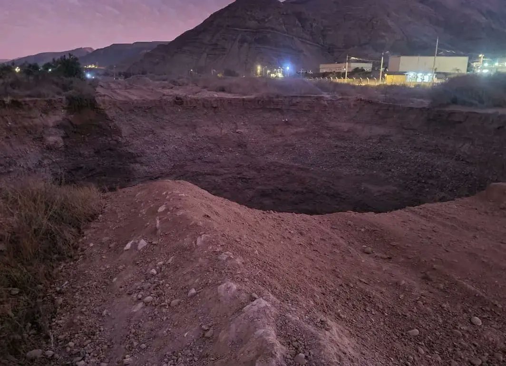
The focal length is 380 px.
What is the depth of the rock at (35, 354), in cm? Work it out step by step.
Edge pixels: (26, 355), (42, 353)
Real size ~ 14.6 cm
Size in the image = sqrt((42 - 26)**2 + (355 - 353)**2) = 16 px
Distance from the camera = focal length * real size / size in the image = 380 * 14.6 / 16 = 346.8 cm
